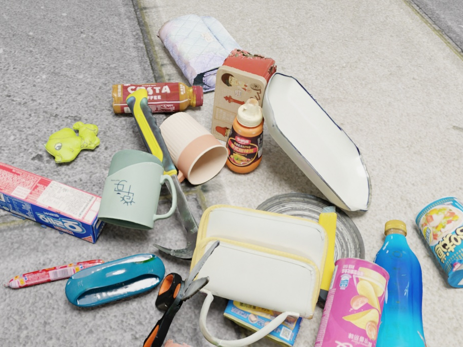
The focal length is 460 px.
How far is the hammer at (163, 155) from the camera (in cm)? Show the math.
Opposite edges: (145, 89), (177, 257)
True span parallel to the image plane ≈ 27.8 cm
Span in pixels = sqrt((177 - 145)^2 + (257 - 89)^2) = 171 px
Depth = focal length * true span / span in pixels = 460 * 27.8 / 171 = 74.8 cm
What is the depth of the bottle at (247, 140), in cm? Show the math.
Opposite edges: (249, 98), (244, 173)
True span parallel to the image plane ≈ 12.6 cm
Span in pixels = sqrt((249 - 244)^2 + (173 - 98)^2) = 75 px
Depth = focal length * true span / span in pixels = 460 * 12.6 / 75 = 77.3 cm
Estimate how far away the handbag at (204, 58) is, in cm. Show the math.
Opposite edges: (161, 26), (214, 89)
True span parallel to the image plane ≈ 17.4 cm
Span in pixels = sqrt((214 - 161)^2 + (89 - 26)^2) = 82 px
Depth = focal length * true span / span in pixels = 460 * 17.4 / 82 = 97.6 cm
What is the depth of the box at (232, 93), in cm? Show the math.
Opposite edges: (256, 54), (220, 140)
True span parallel to the image plane ≈ 16.4 cm
Span in pixels = sqrt((256 - 220)^2 + (140 - 54)^2) = 93 px
Depth = focal length * true span / span in pixels = 460 * 16.4 / 93 = 81.1 cm
